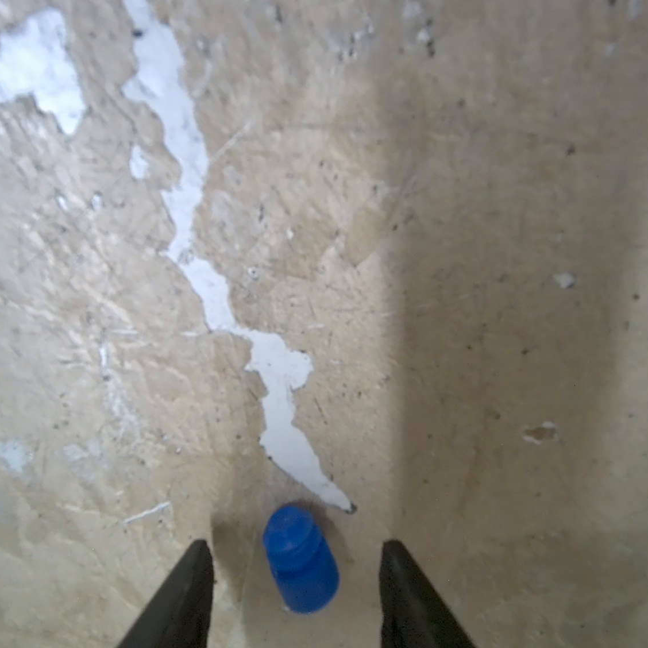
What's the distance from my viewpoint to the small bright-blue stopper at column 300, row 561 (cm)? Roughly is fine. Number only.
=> 9
